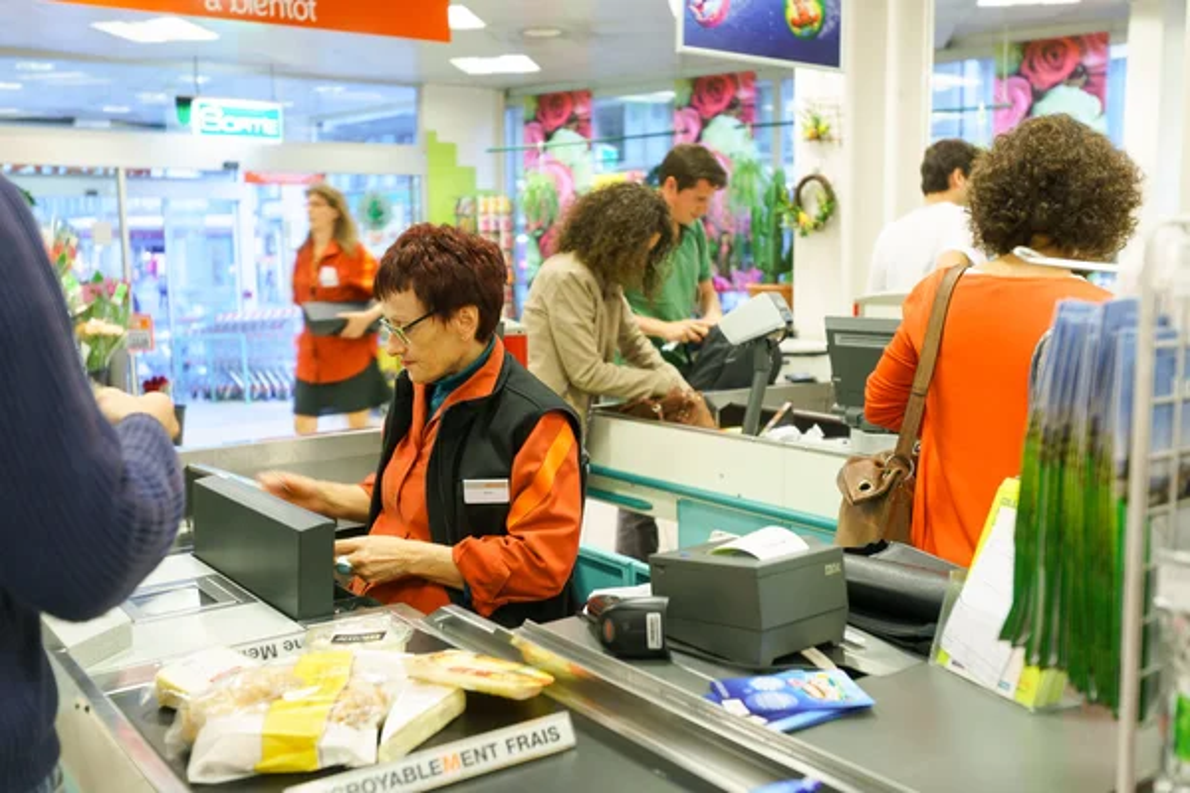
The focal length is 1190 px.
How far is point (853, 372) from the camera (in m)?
3.492
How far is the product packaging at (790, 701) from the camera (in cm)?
147.1
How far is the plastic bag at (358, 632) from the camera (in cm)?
176.2
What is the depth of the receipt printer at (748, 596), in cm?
164.9
